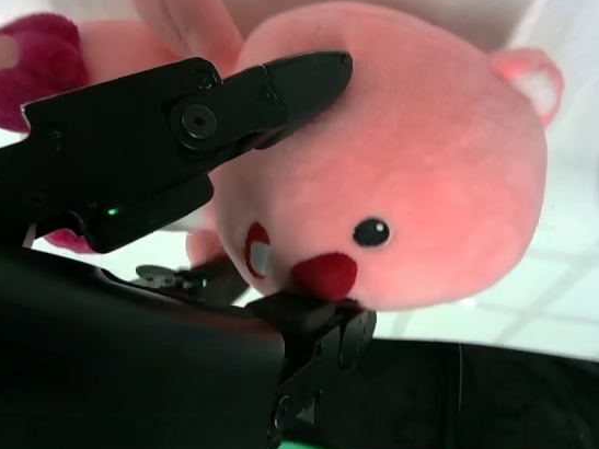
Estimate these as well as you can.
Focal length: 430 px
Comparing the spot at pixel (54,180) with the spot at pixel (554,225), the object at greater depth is the spot at pixel (554,225).
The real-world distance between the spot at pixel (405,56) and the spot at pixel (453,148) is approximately 0.029 m.
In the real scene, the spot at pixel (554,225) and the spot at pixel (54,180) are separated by 0.265 m, point to point.
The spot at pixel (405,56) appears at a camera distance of 0.121 m.
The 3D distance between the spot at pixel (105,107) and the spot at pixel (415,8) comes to 0.131 m.
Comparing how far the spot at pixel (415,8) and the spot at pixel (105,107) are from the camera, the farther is the spot at pixel (415,8).
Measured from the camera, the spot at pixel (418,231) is 0.127 m away.
